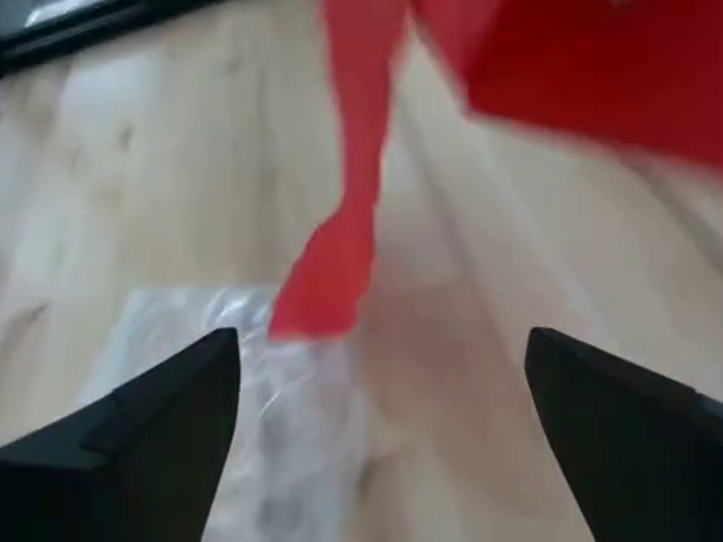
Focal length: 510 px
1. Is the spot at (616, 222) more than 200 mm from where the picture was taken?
yes
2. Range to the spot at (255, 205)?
353 mm
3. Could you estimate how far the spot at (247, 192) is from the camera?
364 mm
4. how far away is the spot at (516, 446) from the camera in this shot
212 mm
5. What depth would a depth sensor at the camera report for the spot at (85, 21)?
590 mm
